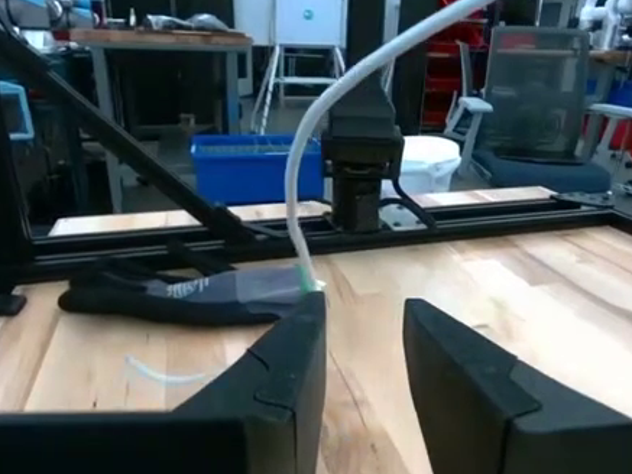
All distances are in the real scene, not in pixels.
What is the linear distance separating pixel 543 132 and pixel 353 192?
77.61 inches

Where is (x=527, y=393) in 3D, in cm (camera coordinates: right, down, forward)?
(2.9, 2.1, 6.3)

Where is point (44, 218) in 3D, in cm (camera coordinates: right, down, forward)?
(-131.8, -8.8, 227.6)

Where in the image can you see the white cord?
(324, 97)

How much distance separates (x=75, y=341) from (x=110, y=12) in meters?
3.840

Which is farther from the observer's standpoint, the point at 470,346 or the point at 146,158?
the point at 146,158

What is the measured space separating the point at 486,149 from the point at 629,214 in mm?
1635

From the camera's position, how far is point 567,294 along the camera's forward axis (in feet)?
1.485

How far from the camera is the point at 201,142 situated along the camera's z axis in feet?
6.632

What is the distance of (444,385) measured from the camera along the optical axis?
7.9cm

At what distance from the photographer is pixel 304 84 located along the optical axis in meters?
4.866

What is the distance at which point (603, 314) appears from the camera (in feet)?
1.376

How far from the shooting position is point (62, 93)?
0.401 meters

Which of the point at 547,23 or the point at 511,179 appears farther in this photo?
the point at 547,23

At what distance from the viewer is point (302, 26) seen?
4425 mm

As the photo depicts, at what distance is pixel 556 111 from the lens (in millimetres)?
2144

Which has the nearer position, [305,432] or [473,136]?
[305,432]

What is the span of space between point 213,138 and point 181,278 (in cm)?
173.1
